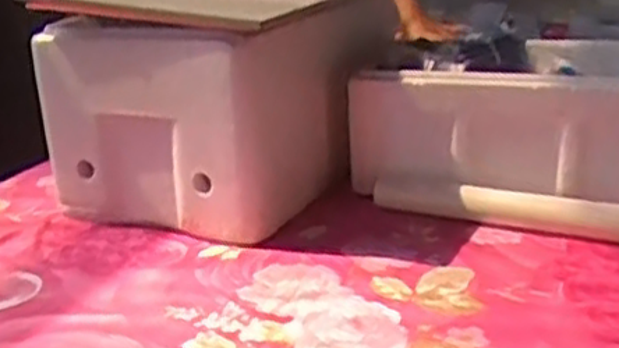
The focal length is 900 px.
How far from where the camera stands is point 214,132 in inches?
35.94

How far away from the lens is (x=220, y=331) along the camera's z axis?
779 mm

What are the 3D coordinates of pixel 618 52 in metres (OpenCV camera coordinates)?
(0.404, -0.160, 1.191)

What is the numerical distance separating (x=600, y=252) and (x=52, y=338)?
533 mm

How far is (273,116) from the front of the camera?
946mm

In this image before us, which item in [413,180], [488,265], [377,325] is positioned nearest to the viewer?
[377,325]

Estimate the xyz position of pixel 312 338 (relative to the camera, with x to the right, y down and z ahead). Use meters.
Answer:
(0.003, 0.139, 0.757)

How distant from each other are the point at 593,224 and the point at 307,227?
29.3cm

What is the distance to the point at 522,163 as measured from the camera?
1025 millimetres

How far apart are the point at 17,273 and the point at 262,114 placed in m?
0.30

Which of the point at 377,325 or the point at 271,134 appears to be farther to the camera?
the point at 271,134

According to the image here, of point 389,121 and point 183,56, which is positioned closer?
point 183,56

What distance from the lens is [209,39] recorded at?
2.914ft

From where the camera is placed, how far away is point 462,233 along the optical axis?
0.95m

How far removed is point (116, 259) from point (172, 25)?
0.25 metres

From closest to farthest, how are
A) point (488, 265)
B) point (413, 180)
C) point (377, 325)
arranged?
point (377, 325) → point (488, 265) → point (413, 180)

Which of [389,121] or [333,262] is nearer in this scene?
[333,262]

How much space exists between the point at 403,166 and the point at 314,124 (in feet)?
0.36

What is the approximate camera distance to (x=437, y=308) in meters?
0.80

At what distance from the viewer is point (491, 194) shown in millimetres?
950

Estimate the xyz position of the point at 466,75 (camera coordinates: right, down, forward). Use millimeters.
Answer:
(174, -109, 1001)

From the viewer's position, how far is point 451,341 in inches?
29.31

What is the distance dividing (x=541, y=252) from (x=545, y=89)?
187 millimetres
